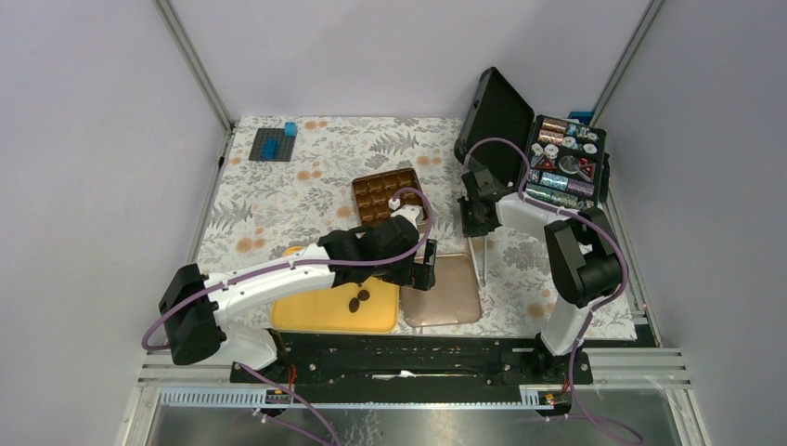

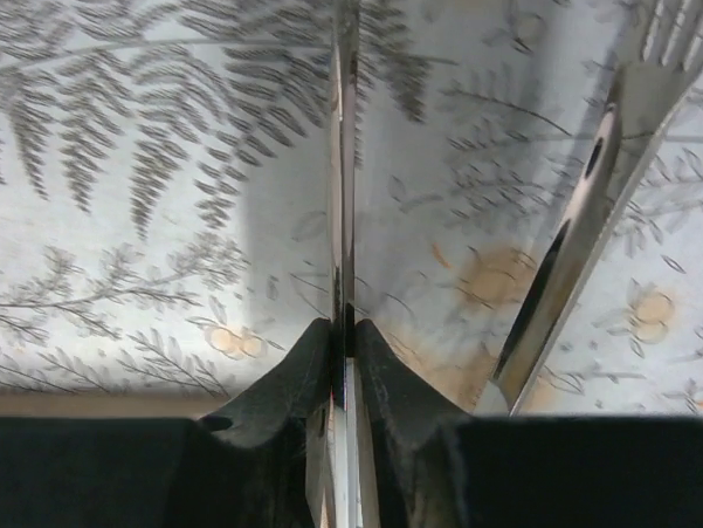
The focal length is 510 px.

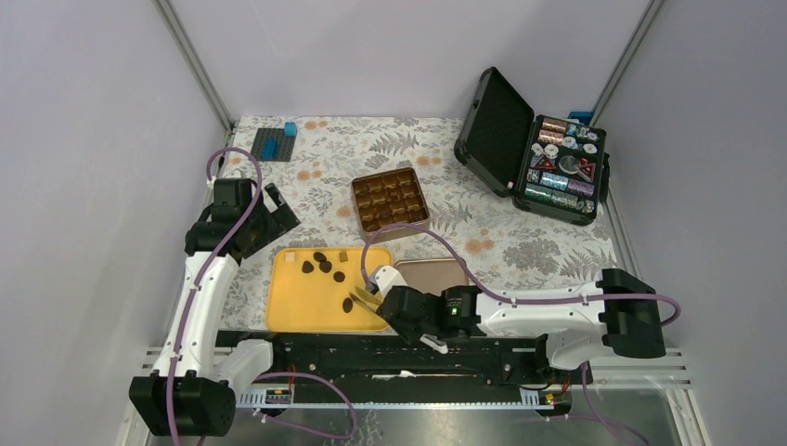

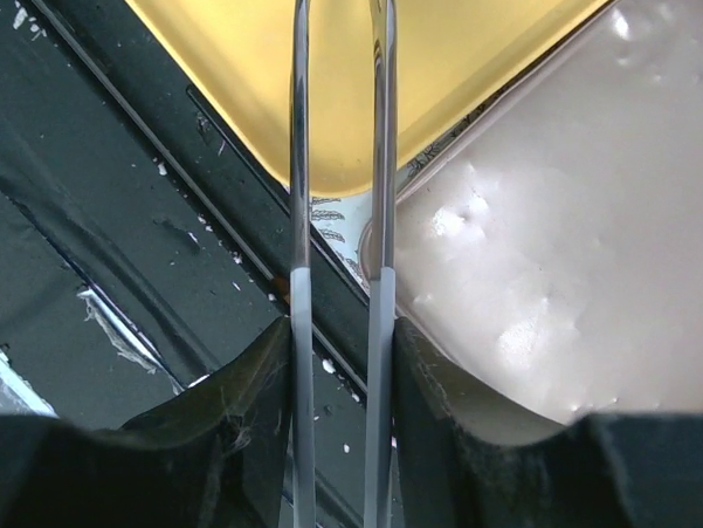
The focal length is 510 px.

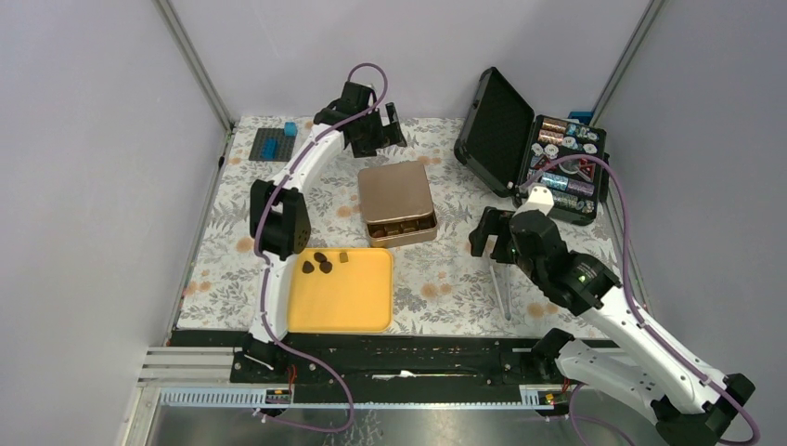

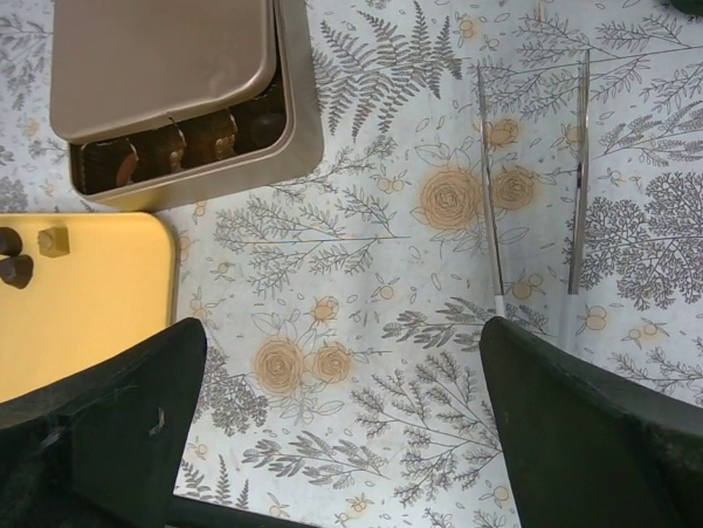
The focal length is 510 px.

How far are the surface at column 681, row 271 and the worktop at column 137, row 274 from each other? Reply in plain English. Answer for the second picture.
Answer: The distance is about 15.7 cm.
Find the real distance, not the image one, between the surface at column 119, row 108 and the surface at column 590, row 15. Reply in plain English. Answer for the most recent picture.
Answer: I'd say 32.5 cm.
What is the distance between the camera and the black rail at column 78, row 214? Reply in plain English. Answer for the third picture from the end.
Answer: About 21.8 cm from the camera.
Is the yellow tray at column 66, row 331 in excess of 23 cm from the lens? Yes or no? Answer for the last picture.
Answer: Yes
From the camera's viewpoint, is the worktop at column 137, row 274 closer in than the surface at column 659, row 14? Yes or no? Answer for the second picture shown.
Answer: No
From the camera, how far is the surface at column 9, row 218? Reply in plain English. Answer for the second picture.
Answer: I'd estimate 14.9 cm.
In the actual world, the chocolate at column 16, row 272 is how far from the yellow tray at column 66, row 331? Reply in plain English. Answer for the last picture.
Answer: My estimate is 7.0 cm.
